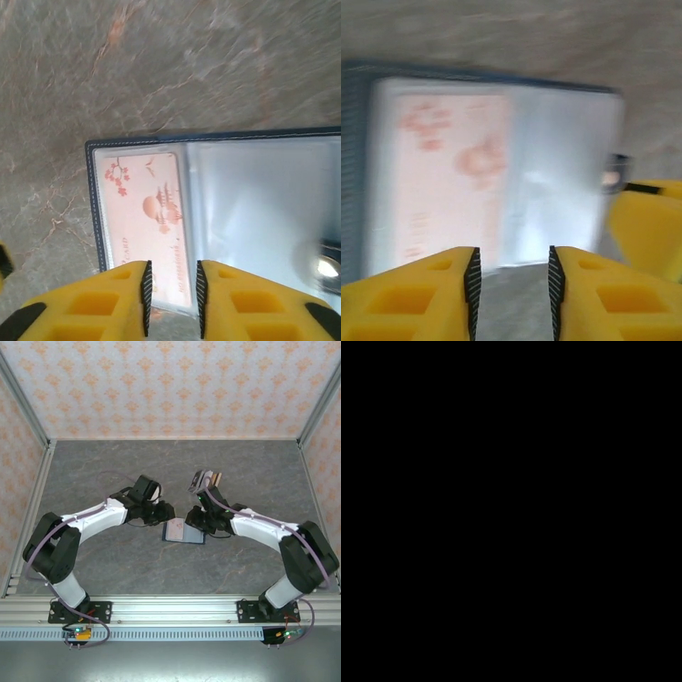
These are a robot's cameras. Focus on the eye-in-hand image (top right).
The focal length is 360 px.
If we only count the gripper's forward direction, how far is the pink card @ [451, 175] from the fingertips, in cm? Just the number.

6.1

Exercise: find the lateral displacement from the fingertips to the pink card @ [451, 175]. I need it in cm. Just the number. Positive means left.

2.7

